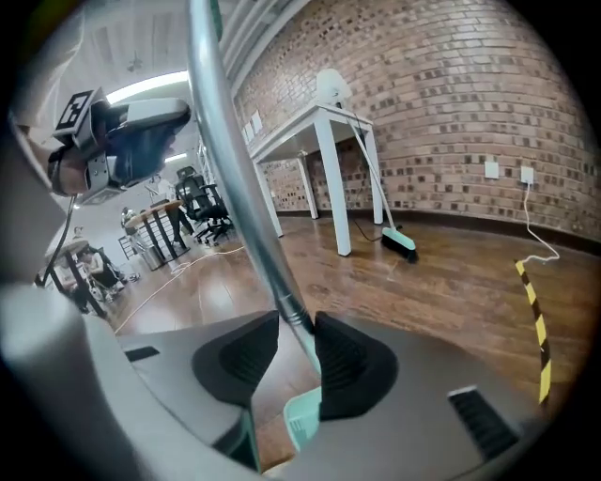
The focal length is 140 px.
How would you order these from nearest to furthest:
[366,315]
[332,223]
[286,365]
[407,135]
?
[286,365] < [366,315] < [407,135] < [332,223]

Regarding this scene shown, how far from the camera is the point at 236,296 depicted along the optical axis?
64.0 cm

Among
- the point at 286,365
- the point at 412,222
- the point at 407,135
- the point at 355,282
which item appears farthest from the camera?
the point at 412,222

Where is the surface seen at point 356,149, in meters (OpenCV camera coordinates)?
(0.425, -0.678, 0.935)

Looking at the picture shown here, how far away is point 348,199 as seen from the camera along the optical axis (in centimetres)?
118.3

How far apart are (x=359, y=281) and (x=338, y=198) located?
375 millimetres

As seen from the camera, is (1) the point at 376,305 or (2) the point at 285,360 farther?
(1) the point at 376,305

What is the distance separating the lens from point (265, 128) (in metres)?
1.52

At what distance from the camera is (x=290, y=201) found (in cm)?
180.3

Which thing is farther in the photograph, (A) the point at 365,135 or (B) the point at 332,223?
(B) the point at 332,223

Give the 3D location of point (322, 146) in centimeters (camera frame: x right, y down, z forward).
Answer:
(9.5, -40.3, 54.9)

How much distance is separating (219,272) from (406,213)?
1.39 meters

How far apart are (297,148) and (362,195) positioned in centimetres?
63.1

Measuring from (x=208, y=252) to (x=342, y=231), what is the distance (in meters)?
1.44

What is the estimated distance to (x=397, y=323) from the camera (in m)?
0.33

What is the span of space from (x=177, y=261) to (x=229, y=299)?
1366mm

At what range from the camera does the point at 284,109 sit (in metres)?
1.20

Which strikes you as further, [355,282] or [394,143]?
[394,143]

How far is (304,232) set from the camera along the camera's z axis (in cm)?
120.7

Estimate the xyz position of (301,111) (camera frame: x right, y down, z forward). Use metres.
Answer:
(0.005, -0.553, 0.491)

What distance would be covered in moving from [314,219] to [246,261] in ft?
2.79

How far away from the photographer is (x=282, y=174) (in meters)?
1.69

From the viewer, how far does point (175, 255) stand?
5.250ft
